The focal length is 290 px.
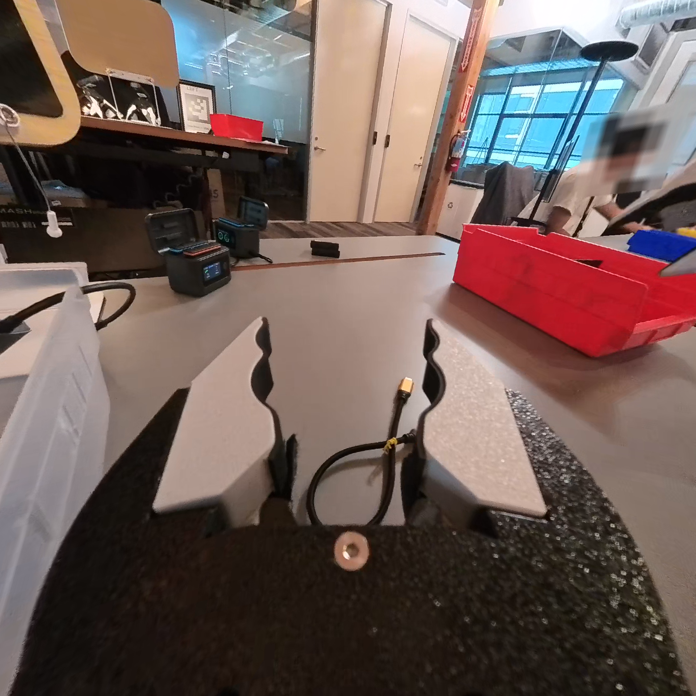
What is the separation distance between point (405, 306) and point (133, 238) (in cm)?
43.8

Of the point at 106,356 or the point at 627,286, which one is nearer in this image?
the point at 106,356

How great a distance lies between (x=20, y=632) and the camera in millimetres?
75

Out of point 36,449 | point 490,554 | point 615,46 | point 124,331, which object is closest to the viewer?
point 490,554

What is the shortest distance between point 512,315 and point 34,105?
1.970 feet

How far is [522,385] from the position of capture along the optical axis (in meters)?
0.307

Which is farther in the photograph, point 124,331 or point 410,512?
point 124,331

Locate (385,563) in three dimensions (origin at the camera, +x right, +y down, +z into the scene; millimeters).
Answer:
(6, 35, 48)

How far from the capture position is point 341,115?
371.8 cm

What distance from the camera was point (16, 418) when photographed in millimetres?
87

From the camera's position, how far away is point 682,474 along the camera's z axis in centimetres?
23.4

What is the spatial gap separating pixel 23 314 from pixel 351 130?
15.497 ft

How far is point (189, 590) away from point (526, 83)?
21.596 ft

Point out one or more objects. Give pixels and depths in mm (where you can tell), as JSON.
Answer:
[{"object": "translucent white box", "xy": [49, 433], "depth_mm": 104}, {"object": "short black usb-c cable", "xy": [392, 433]}, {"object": "person", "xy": [576, 203]}, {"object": "small black block", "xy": [326, 249], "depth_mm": 587}, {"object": "grey table", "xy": [339, 301], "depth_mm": 423}, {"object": "red bin", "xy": [557, 293], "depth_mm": 395}]

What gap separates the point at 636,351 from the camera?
0.414 metres

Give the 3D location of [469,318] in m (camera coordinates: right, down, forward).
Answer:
(0.180, -0.044, 0.432)

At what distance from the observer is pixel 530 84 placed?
14.518 ft

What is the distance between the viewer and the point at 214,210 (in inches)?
140.63
